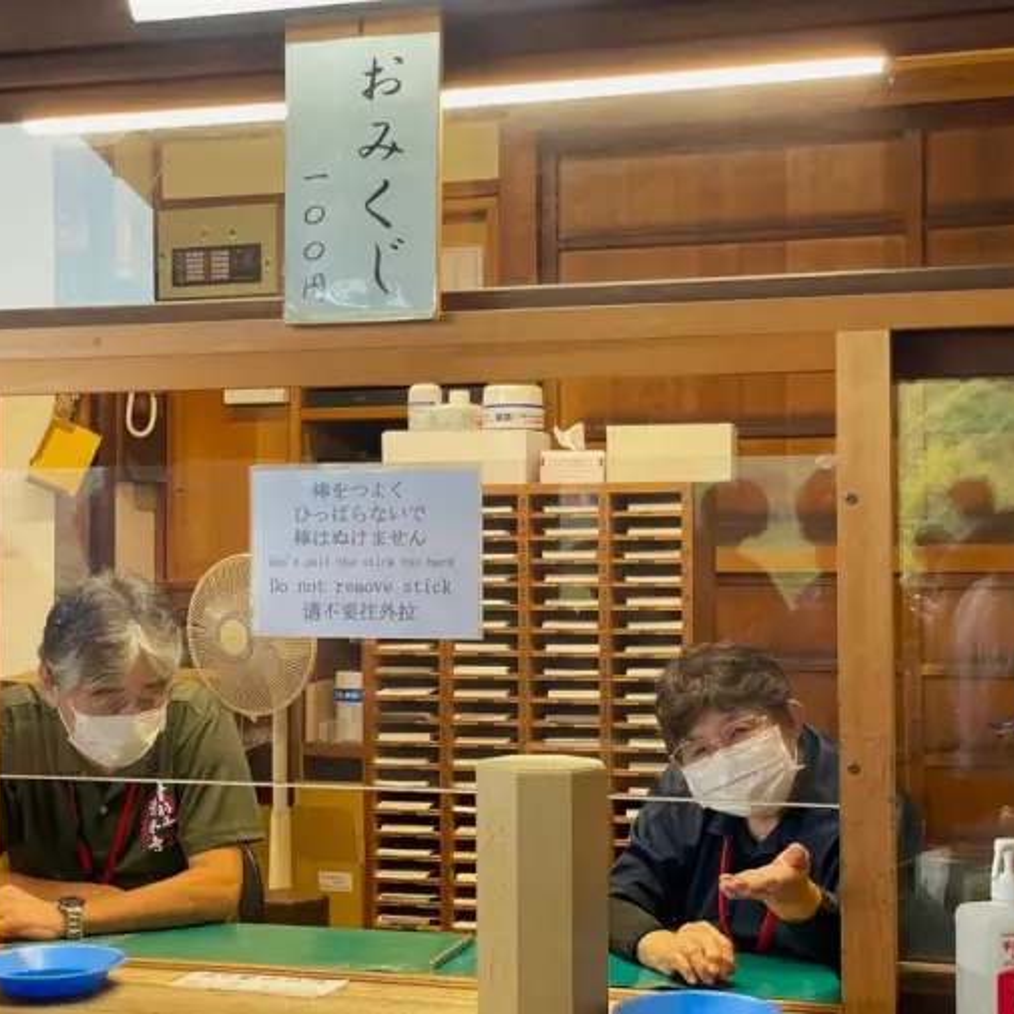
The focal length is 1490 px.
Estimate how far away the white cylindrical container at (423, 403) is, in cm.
151.5
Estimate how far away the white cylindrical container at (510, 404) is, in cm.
156.9
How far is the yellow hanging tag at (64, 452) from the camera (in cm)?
166.6
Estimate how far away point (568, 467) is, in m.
1.661
